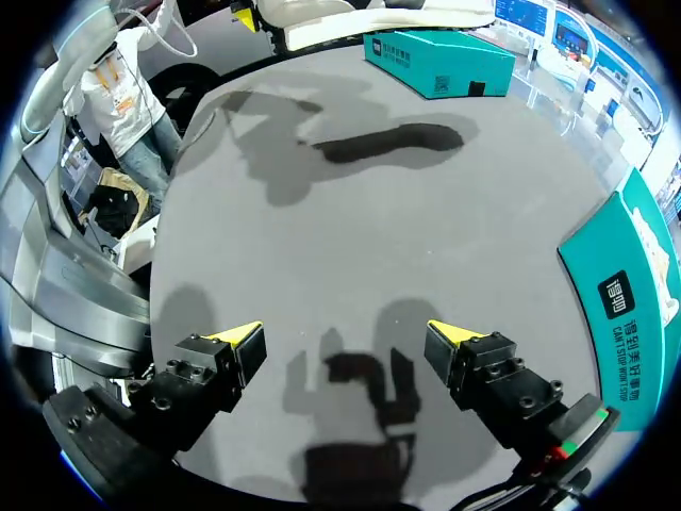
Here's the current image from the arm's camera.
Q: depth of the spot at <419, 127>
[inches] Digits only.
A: 13.9
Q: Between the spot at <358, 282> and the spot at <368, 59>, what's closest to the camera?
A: spot at <358, 282>
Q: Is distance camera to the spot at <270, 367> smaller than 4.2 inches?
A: No.
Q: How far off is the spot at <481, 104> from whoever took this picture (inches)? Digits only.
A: 15.2
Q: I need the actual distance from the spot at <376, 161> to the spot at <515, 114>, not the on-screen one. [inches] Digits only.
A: 16.9
